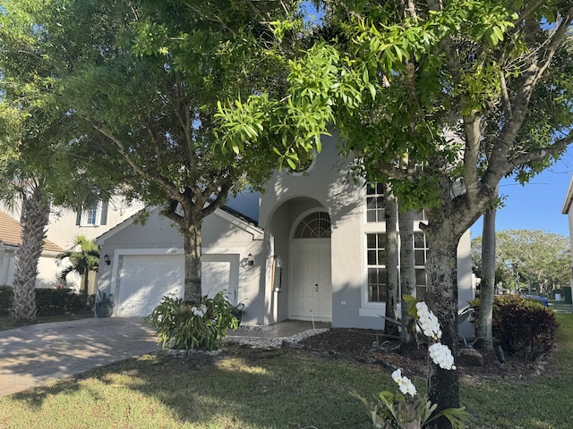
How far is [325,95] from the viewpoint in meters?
3.07

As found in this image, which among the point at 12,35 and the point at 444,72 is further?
the point at 12,35

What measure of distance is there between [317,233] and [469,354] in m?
7.83

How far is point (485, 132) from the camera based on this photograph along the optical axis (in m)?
6.67

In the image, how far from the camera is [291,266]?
14586 mm

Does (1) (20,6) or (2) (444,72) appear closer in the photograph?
(2) (444,72)

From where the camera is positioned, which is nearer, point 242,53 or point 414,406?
point 414,406

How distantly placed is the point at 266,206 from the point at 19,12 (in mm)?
8497

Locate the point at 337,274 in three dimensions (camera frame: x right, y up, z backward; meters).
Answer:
(1.60, -1.92, -12.05)

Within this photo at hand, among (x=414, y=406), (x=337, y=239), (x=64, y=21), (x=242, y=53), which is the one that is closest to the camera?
(x=414, y=406)

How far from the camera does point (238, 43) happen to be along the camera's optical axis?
4719 mm

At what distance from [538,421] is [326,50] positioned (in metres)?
5.04

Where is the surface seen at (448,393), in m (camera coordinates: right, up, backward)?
(1.73, -1.91, -4.04)

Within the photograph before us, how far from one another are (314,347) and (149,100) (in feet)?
21.3

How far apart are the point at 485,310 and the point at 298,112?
7.24 m

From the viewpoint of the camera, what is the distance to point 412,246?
8602 mm

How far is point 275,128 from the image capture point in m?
3.67

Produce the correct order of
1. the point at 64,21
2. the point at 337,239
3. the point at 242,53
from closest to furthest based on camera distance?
the point at 242,53, the point at 64,21, the point at 337,239

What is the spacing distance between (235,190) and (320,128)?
6.61 metres

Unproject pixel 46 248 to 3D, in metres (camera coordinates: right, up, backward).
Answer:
(-12.40, -1.78, -19.59)

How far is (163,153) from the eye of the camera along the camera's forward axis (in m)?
8.05

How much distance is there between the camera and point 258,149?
5527 millimetres

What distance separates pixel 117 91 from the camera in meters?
5.96
